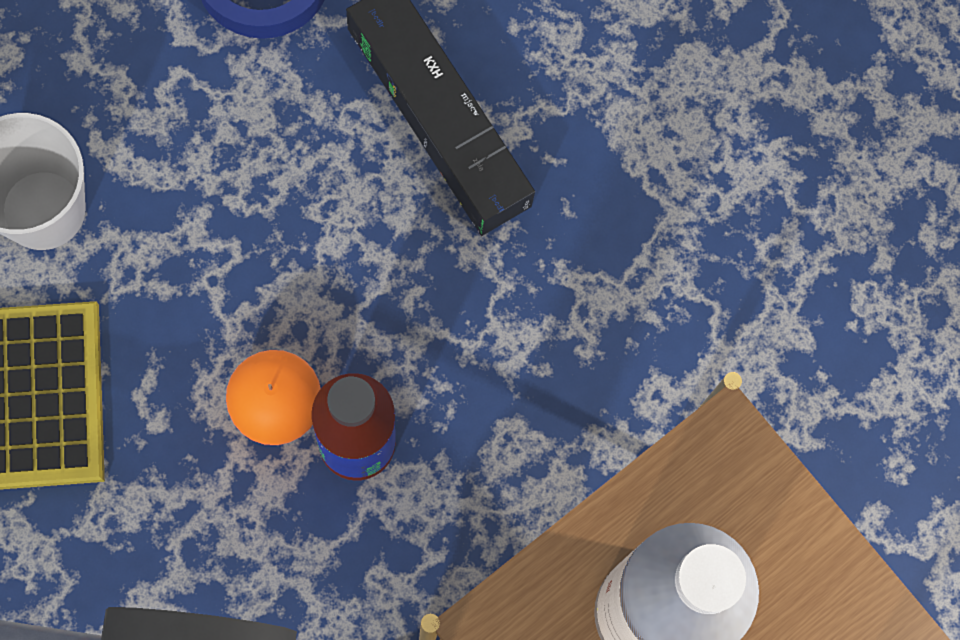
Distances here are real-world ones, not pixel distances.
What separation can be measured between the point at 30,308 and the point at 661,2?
52.8cm

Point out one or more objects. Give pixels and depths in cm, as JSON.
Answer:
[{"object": "bottle", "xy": [679, 588], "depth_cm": 80.9}, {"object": "box", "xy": [441, 111], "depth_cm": 131.8}]

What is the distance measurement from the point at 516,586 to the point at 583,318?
36.5cm

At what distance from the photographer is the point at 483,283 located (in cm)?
133.0

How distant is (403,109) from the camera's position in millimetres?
1345

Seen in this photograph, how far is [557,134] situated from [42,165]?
0.38 meters

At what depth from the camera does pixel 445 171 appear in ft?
4.36

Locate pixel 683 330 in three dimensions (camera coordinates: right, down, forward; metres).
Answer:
(0.150, 0.008, 1.328)

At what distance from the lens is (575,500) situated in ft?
4.25

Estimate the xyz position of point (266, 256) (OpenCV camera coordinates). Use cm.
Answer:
(-15.7, -4.7, 132.8)

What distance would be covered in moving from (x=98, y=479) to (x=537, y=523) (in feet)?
1.02

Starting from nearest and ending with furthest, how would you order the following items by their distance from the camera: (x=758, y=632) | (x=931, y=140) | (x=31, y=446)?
(x=758, y=632), (x=31, y=446), (x=931, y=140)

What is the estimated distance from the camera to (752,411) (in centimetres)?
102.8

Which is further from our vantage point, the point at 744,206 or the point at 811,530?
the point at 744,206

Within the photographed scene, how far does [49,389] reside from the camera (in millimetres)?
1281

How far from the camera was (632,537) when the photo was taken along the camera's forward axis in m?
1.01

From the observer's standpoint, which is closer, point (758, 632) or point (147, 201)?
point (758, 632)

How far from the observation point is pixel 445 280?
133.0cm
